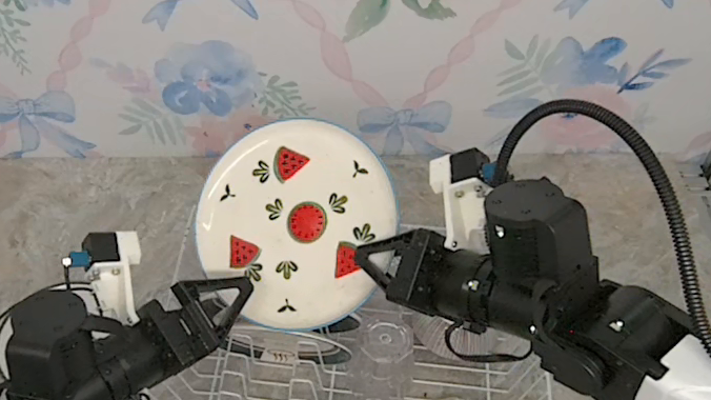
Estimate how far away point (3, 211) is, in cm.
117.5
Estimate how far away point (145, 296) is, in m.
1.074
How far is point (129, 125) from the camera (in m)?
1.202
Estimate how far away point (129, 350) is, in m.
0.672
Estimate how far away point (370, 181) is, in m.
0.739
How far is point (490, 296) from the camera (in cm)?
61.3
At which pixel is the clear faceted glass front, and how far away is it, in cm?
(384, 385), 93.8 cm
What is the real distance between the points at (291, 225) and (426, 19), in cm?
45.6
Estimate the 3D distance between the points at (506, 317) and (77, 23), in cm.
74.5
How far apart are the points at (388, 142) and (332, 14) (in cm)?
24.6
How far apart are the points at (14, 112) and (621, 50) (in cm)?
88.6
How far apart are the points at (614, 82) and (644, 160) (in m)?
0.682
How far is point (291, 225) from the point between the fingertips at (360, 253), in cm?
7.3
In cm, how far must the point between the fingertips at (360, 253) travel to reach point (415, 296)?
11.0
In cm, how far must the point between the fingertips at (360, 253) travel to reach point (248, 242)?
11.2
